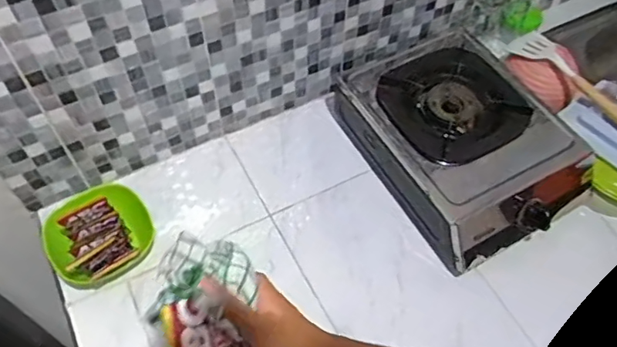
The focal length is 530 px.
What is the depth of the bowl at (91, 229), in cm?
80.1
